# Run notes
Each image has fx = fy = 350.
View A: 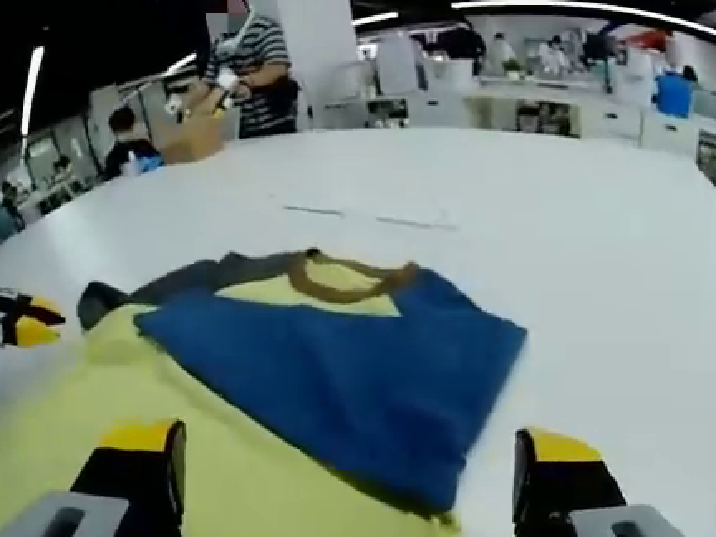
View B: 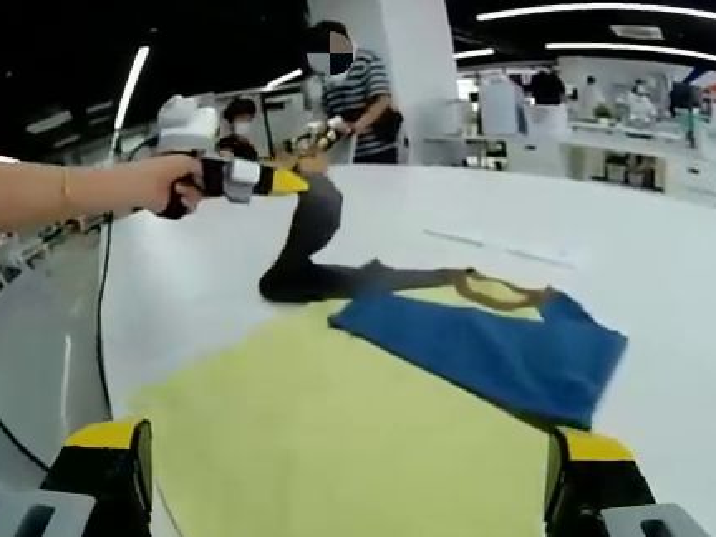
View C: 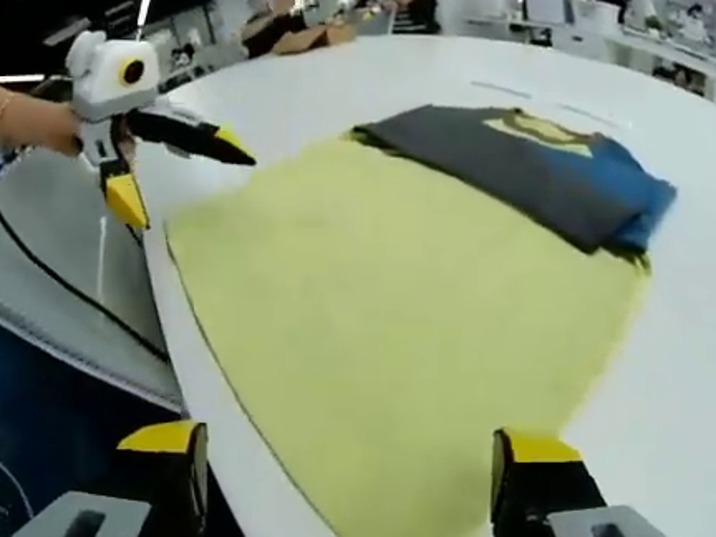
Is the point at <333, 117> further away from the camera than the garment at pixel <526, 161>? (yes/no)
Yes.

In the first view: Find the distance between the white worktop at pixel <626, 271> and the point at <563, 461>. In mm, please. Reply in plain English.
A straight line from the white worktop at pixel <626, 271> to the point at <563, 461> would be 279 millimetres long.

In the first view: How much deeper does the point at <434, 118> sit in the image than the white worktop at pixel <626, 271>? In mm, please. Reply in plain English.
Compared with the white worktop at pixel <626, 271>, the point at <434, 118> is farther from the lens by 1920 millimetres.

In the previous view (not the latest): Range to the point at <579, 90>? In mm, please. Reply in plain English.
The distance from the camera to the point at <579, 90> is 4266 millimetres.

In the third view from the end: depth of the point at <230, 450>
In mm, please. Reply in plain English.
The z-distance from the camera to the point at <230, 450> is 181 millimetres.

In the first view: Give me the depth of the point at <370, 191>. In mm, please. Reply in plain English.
The camera is separated from the point at <370, 191> by 537 millimetres.

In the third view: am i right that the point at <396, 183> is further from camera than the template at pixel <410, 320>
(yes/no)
Yes.

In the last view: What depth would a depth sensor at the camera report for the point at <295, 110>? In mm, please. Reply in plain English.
The point at <295, 110> has a depth from the camera of 547 millimetres.

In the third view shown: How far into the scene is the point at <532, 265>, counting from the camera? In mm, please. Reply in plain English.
From the lens, the point at <532, 265> is about 201 millimetres away.

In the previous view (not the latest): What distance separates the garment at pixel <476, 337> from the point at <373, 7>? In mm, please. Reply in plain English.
The vector from the garment at pixel <476, 337> to the point at <373, 7> has a length of 3293 millimetres.

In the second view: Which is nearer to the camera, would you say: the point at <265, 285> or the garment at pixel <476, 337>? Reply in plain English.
Between the point at <265, 285> and the garment at pixel <476, 337>, the one that comes first in depth is the garment at pixel <476, 337>.

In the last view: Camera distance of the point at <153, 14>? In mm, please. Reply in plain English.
The z-distance from the camera to the point at <153, 14> is 3438 millimetres.

